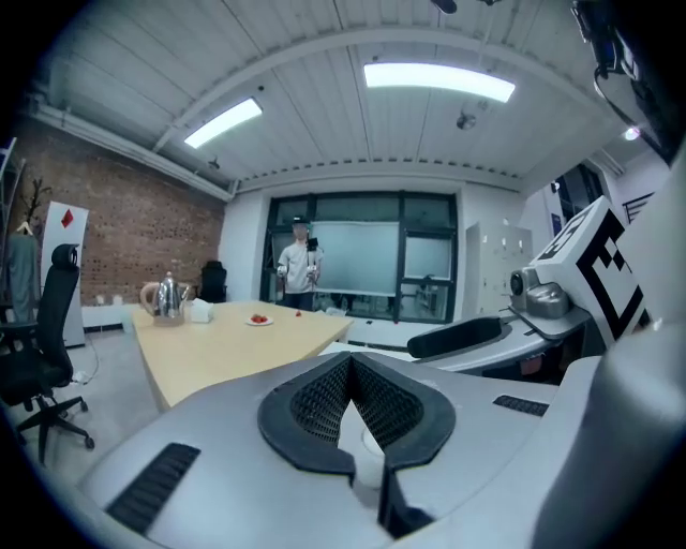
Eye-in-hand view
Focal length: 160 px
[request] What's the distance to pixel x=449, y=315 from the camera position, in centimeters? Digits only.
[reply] 231
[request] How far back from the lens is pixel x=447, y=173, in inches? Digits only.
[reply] 79
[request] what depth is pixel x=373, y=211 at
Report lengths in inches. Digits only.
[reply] 106
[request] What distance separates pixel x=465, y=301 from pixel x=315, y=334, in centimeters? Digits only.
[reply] 210
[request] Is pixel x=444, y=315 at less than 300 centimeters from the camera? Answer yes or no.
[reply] Yes.
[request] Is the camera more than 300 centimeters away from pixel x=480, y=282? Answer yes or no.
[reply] No.
